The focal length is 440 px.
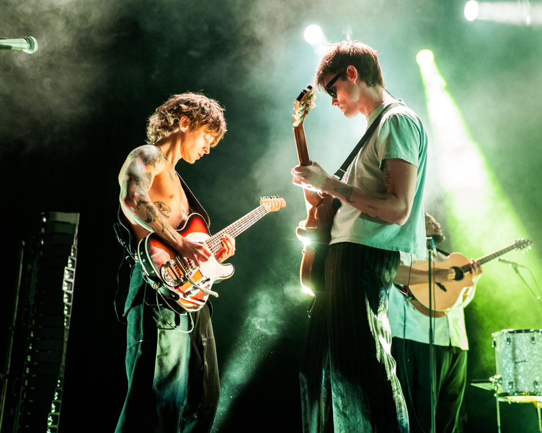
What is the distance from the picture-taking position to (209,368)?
10.1 feet

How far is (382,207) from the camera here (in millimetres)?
1872

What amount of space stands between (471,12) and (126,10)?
4131 mm

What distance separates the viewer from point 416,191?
2107 millimetres

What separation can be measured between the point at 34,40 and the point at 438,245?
4.78m

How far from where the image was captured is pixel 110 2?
4.73m

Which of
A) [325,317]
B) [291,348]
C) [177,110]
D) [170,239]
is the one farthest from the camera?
[291,348]

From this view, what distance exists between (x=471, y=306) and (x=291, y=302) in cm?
231

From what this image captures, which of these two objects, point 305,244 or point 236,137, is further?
point 236,137

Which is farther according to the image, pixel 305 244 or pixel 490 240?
pixel 490 240

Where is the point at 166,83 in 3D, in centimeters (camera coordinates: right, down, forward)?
(-115, -146, 480)

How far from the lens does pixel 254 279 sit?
475 cm

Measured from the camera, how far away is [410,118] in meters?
2.01

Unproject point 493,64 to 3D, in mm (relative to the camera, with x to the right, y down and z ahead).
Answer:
(2821, -1934, 5551)

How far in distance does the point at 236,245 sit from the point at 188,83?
189 centimetres

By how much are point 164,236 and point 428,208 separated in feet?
12.7

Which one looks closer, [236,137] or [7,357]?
[7,357]

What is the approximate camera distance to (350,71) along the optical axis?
2316mm

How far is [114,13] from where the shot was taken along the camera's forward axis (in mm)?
4727

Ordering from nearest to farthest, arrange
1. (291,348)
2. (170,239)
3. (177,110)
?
(170,239) < (177,110) < (291,348)

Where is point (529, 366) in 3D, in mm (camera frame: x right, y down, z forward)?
(2410, 1404, 4074)

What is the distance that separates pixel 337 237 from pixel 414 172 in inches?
17.8

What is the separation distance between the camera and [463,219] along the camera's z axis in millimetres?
5531
